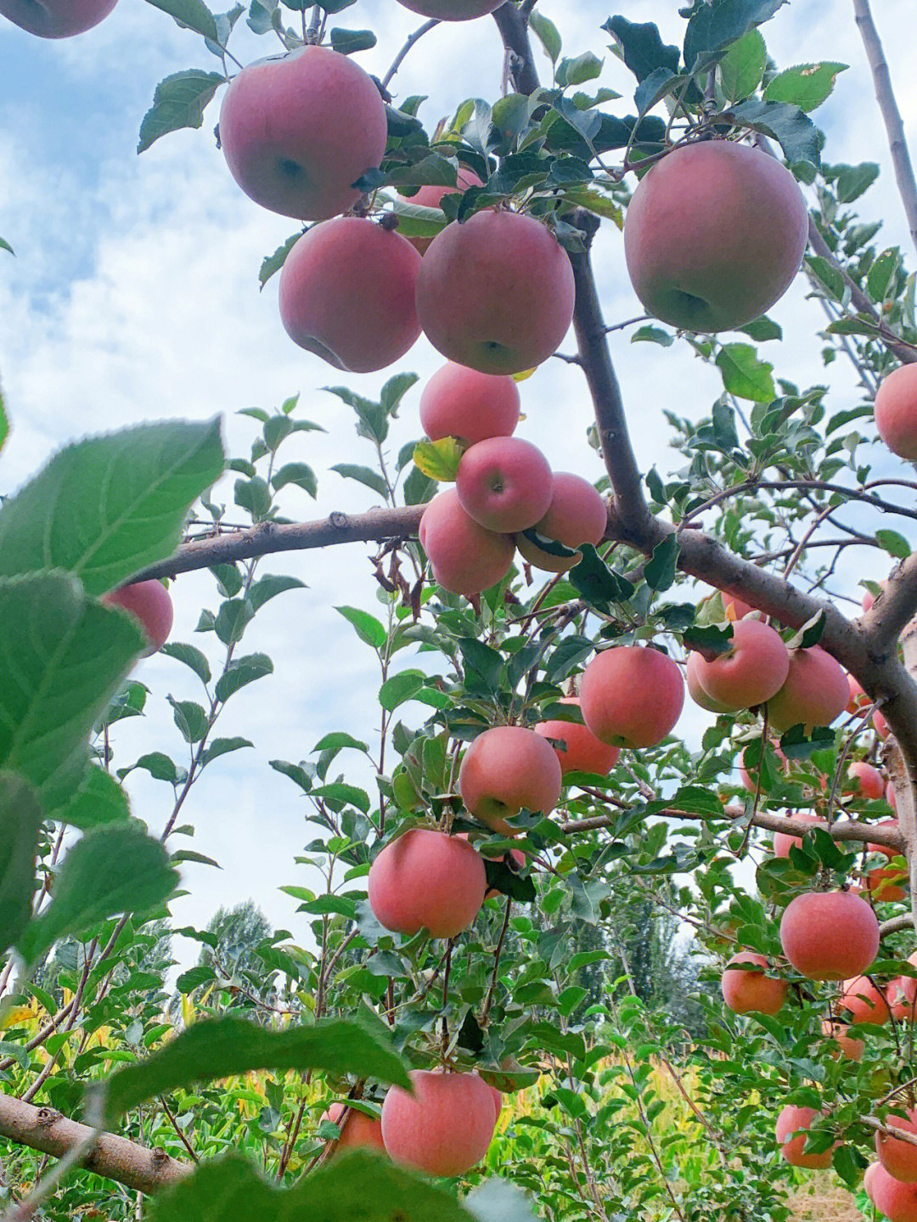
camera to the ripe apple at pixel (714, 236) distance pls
About 48.0 cm.
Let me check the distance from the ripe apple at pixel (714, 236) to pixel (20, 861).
About 38.9 cm.
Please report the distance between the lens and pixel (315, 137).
About 47.5 cm.
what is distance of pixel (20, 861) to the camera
About 20.4 cm.
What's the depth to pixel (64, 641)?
About 20.8 cm.
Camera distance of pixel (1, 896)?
About 20.6 cm.
